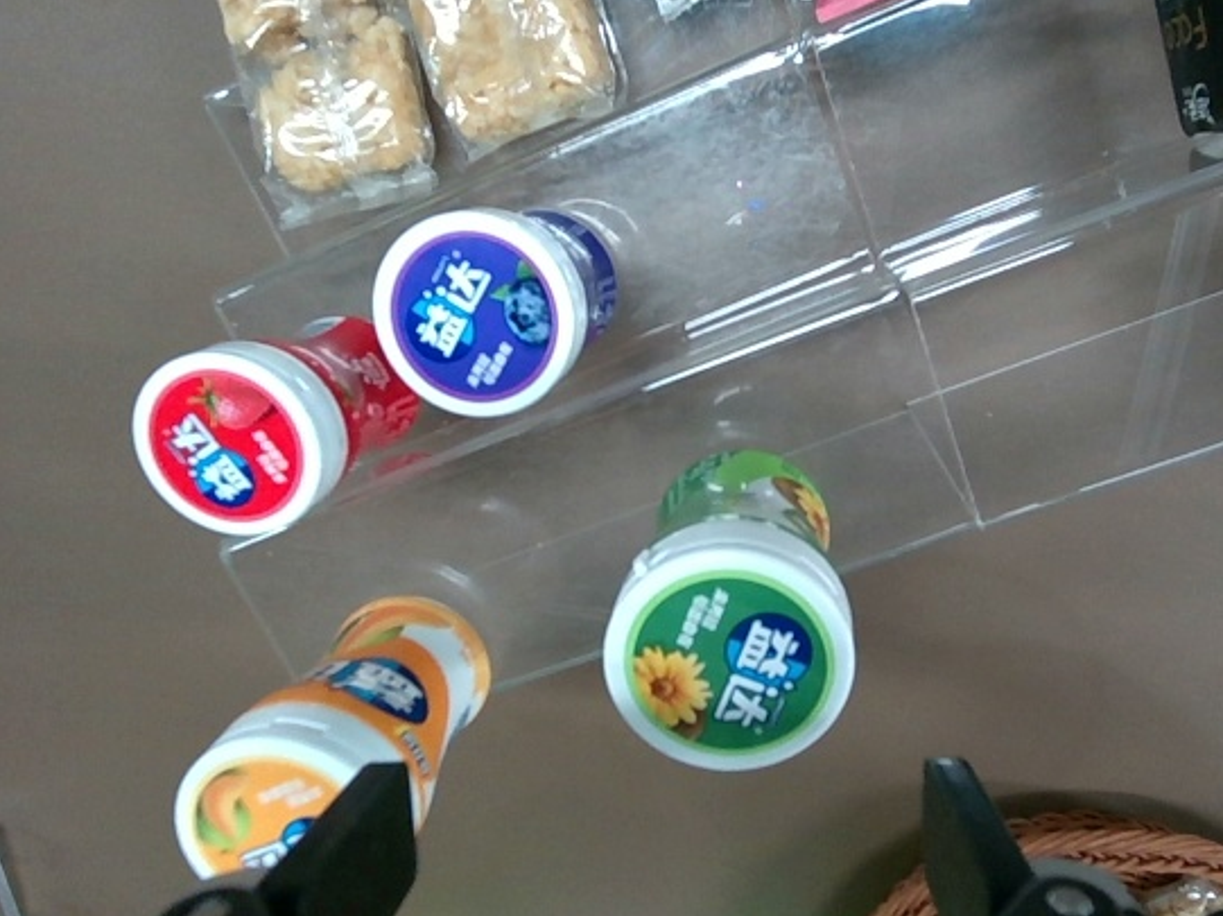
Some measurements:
Question: I need to know which of the blue-lidded bottle located at (487, 306) and the green gum located at (733, 629) is farther from the camera.
Answer: Comparing how far the blue-lidded bottle located at (487, 306) and the green gum located at (733, 629) are from the camera, the farther is the blue-lidded bottle.

Question: What's the grasp width for the green gum located at (733, 629)?
Answer: A gripper closing on the green gum located at (733, 629) needs an opening of about 0.054 m.

Question: Distance of the orange-lidded bottle located at (315, 765) from the lens?
Answer: The camera sees the orange-lidded bottle located at (315, 765) at a depth of 0.202 m.

